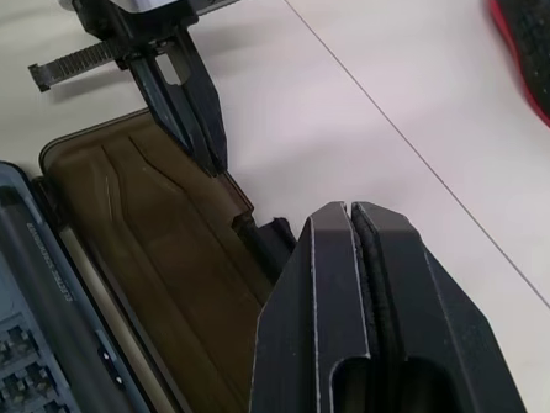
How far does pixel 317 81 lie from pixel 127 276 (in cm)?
20.4

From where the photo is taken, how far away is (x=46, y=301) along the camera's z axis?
0.671 feet

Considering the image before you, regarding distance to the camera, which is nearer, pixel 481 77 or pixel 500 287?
pixel 500 287

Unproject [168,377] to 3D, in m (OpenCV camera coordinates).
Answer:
(-0.045, 0.073, 0.208)

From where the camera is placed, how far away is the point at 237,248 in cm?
25.2

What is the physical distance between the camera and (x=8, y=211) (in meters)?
0.216

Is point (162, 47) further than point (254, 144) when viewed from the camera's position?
No

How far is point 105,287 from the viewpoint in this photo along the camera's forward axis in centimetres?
22.1

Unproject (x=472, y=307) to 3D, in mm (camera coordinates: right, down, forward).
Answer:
(28, 14, 67)

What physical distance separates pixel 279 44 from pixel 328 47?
1.69 inches

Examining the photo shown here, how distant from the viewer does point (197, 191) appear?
26.1cm

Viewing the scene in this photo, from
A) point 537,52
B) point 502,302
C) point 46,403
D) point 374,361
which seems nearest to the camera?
point 374,361

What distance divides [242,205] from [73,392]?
12.0 cm

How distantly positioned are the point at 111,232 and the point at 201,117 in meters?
0.071

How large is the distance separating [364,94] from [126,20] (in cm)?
20.2

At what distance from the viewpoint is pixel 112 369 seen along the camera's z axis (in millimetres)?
200

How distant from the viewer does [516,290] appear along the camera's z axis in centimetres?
30.2

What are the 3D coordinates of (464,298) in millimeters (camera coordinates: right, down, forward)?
(27, 13, 68)

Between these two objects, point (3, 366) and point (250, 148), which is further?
point (250, 148)

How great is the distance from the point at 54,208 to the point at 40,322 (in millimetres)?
58

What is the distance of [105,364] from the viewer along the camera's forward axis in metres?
0.200

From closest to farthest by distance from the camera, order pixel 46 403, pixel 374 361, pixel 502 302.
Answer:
pixel 374 361
pixel 46 403
pixel 502 302

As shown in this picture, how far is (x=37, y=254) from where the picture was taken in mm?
211
